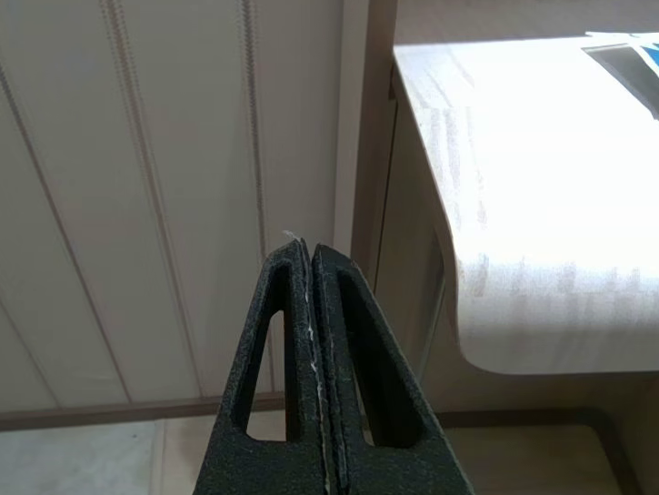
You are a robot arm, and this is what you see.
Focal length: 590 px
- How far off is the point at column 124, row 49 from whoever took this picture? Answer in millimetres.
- approx. 554 mm
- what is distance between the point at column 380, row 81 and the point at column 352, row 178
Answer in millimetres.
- approx. 135 mm
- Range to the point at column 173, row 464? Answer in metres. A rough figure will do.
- approx. 1.03 m
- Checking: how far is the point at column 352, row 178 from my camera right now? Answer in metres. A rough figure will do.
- approx. 0.62 m
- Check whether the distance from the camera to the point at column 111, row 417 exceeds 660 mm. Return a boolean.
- true
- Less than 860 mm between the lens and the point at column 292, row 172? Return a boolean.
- true
